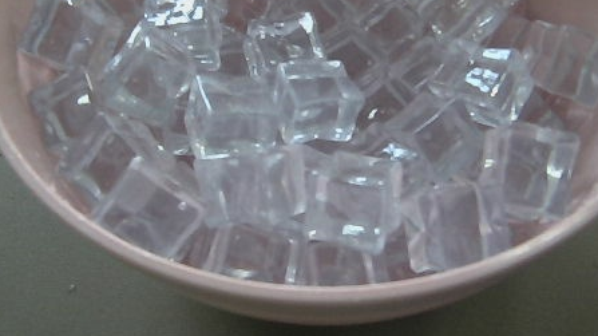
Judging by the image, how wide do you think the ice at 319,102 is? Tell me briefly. I'd estimate 29 millimetres.
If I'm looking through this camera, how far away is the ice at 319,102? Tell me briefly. 201 millimetres, roughly.
